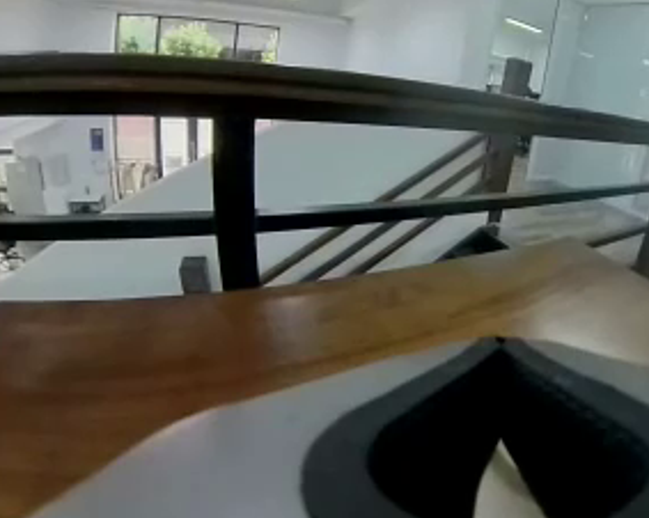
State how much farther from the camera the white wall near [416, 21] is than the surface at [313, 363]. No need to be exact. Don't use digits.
Two hundred eighty-seven centimetres
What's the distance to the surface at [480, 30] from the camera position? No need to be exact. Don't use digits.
Two hundred fifty-four centimetres
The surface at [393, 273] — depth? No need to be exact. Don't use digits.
Fifty-six centimetres
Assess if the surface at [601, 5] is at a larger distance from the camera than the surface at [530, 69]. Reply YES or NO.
YES
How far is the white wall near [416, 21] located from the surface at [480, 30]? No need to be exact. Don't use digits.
One hundred two centimetres
